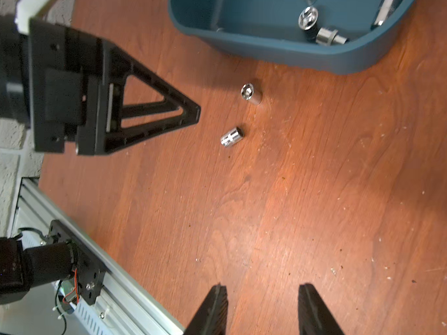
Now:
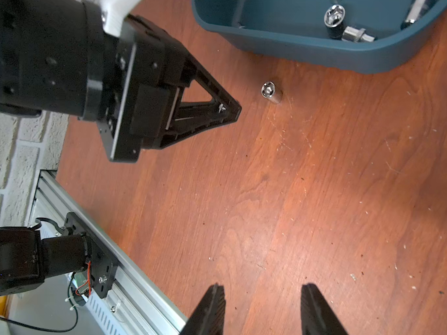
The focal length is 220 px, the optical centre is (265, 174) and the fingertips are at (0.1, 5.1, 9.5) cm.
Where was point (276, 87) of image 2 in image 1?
[256, 88]
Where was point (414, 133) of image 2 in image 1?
[386, 131]
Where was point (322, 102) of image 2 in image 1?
[300, 102]
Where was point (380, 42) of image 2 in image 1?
[350, 44]
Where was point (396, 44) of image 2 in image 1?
[365, 46]
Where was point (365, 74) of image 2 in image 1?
[339, 75]
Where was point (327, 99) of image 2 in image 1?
[305, 99]
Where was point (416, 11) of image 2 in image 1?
[384, 13]
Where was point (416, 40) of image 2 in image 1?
[384, 41]
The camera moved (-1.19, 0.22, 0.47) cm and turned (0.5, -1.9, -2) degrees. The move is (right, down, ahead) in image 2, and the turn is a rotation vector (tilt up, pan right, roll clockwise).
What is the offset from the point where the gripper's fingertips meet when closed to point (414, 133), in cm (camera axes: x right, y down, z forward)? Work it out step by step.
Match in image 1: (386, 131)
Lens distortion: small
With the camera's turn undone = (386, 131) rotated by (-0.5, 1.9, 2) degrees = (397, 137)
Parallax in x = 397 - 414 = -17 px
Pixels from centre = 397 - 265 = 132 px
Depth = (focal length × move right - pixels from centre × move ahead) / parallax = (220 × (-1.19) - 132 × 0.47) / (-17) = (-261.8 - 62.04) / (-17) = -323.84 / (-17) = 19.0 cm
Right of the camera ≈ 12.9 cm
Down from the camera ≈ -3.3 cm
Offset = (right, down, depth) - fingertips = (12.9, -3.3, 19.0) - (0.1, 5.1, 9.5) = (12.8, -8.4, 9.5) cm
Would closing now pinch that exact spot? no
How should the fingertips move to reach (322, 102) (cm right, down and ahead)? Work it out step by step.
Match in image 1: (300, 102)
Lens distortion: small
With the camera's turn undone = (300, 102) rotated by (-0.5, 1.9, 2) degrees = (310, 105)
Parallax in x = 310 - 322 = -12 px
Pixels from centre = 310 - 265 = 45 px
Depth = (focal length × move right - pixels from centre × move ahead) / parallax = (220 × (-1.19) - 45 × 0.47) / (-12) = (-261.8 - 21.15) / (-12) = -282.95 / (-12) = 23.6 cm
Right of the camera ≈ 6.1 cm
Down from the camera ≈ -7.3 cm
Offset = (right, down, depth) - fingertips = (6.1, -7.3, 23.6) - (0.1, 5.1, 9.5) = (6.0, -12.4, 14.1) cm
Would closing now pinch that exact spot? no
